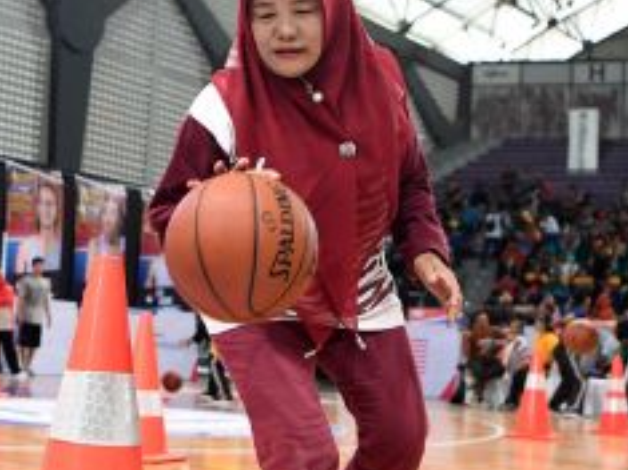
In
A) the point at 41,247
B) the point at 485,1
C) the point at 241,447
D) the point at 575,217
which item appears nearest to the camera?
the point at 241,447

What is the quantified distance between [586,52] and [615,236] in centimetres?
1281

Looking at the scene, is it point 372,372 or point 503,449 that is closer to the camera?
point 372,372

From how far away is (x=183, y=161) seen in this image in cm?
245

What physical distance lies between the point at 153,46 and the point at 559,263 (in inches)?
368

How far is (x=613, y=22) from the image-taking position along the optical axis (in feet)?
119

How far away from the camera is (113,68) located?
879 inches

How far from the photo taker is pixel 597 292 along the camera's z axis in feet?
70.2

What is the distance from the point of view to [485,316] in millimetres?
16265

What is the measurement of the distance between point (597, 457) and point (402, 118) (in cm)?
622

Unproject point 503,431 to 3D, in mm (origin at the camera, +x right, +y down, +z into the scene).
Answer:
(1758, 1858, 10987)

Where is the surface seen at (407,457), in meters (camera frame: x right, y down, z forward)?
(0.20, 0.50, 2.56)

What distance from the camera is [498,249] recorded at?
2588 centimetres

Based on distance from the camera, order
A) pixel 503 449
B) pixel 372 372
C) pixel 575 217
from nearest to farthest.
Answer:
1. pixel 372 372
2. pixel 503 449
3. pixel 575 217

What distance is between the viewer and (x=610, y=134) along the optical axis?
34.1m

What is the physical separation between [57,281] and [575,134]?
17707 mm

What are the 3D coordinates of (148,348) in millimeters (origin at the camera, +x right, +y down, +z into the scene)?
(-862, 590, 5856)

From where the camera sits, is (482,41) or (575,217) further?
(482,41)

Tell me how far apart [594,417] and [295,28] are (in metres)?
12.9

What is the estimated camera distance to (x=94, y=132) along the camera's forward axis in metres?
21.8

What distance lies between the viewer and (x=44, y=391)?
1166 cm

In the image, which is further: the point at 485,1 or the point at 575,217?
the point at 485,1

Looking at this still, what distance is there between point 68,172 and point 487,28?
18353mm
